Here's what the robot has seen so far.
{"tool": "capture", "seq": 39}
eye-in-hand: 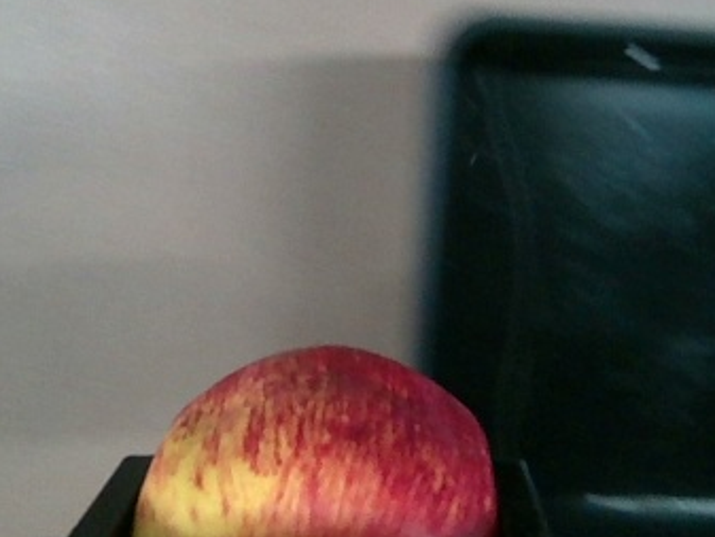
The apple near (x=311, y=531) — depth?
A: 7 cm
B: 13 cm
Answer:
B
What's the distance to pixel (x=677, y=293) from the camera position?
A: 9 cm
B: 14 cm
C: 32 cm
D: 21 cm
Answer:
C
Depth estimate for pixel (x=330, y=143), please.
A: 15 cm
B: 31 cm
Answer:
B
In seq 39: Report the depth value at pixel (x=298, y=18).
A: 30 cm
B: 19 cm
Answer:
A
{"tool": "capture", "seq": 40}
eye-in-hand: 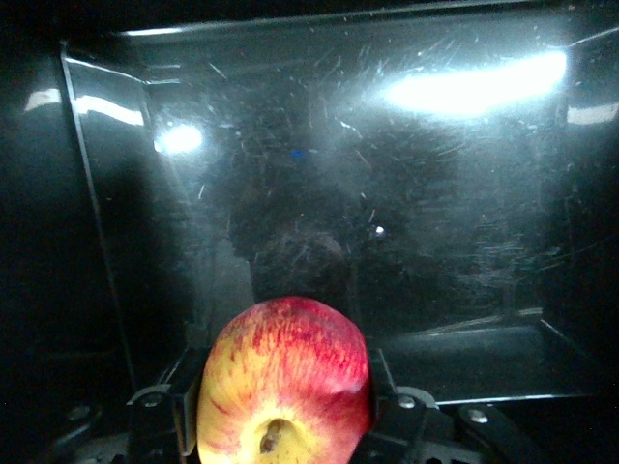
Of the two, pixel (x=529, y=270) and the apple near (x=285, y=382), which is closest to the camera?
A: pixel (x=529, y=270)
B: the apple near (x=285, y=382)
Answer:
B
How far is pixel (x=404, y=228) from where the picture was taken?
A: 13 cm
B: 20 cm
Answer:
B
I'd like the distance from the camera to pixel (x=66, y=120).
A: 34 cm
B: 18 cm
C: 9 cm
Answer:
B
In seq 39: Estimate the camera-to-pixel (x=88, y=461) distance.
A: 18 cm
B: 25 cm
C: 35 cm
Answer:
C
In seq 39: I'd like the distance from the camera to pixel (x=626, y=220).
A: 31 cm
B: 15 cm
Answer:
A
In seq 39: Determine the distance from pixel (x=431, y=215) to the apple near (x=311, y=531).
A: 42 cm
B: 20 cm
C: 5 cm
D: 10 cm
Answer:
B
